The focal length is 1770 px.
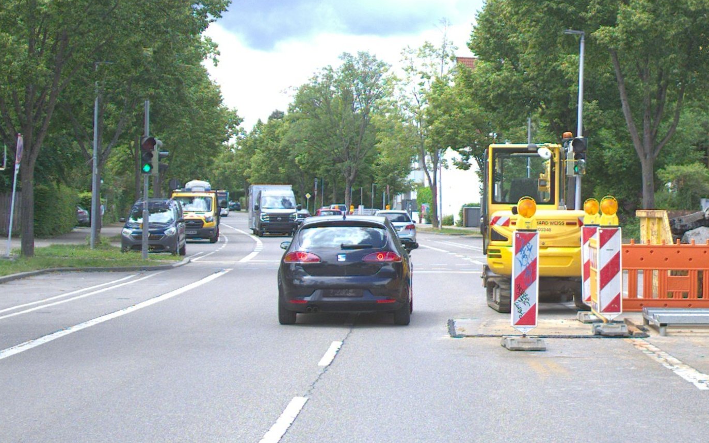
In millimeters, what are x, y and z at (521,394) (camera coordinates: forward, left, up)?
(14825, -1404, -1442)

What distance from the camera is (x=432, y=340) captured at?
20733 millimetres

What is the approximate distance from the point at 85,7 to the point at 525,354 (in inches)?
903

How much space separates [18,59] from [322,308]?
19245mm

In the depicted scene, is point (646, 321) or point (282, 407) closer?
point (282, 407)

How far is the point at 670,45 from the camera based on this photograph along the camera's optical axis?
4719 centimetres

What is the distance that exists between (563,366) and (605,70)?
118ft

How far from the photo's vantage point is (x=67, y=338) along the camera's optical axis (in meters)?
20.7

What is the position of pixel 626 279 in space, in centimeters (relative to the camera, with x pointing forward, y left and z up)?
(2115, -327, -69)

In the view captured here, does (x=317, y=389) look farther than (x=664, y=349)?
No

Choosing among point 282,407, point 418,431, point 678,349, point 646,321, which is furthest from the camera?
point 646,321

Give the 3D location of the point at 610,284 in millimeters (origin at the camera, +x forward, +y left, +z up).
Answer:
(23106, -3355, -821)

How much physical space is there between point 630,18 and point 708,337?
28.9 metres

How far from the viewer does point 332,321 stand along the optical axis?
79.4 ft

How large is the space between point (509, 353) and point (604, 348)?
1.36 metres

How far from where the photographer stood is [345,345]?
19992 millimetres

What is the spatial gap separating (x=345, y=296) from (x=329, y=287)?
9.2 inches

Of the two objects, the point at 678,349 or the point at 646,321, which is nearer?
the point at 678,349

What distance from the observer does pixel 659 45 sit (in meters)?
46.9

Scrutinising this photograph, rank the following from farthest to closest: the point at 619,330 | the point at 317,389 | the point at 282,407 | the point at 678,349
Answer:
the point at 619,330 → the point at 678,349 → the point at 317,389 → the point at 282,407

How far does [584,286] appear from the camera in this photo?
26.6 meters

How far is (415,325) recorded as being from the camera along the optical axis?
2262 cm

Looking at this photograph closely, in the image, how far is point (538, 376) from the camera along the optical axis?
1641 centimetres
